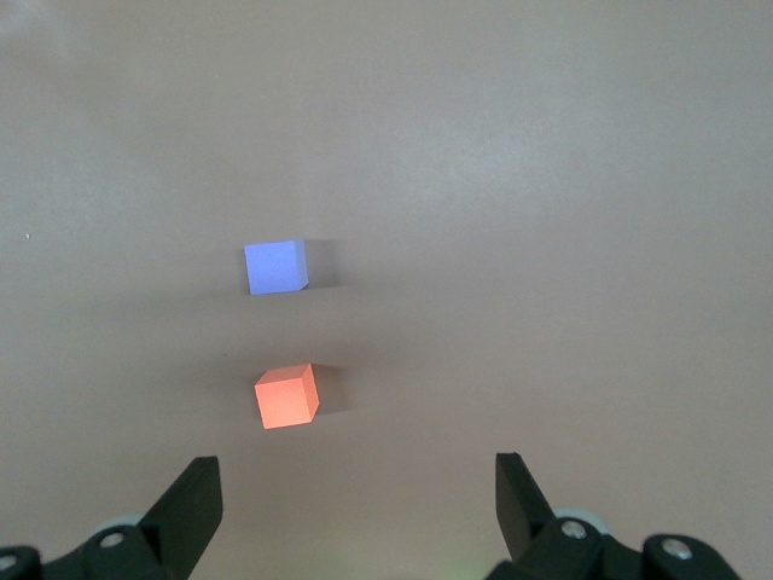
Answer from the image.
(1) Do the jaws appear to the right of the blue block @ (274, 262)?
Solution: Yes.
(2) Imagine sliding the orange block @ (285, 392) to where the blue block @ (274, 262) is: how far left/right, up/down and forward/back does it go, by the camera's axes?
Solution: 0.6 centimetres left, 16.2 centimetres up, 3.0 centimetres back.
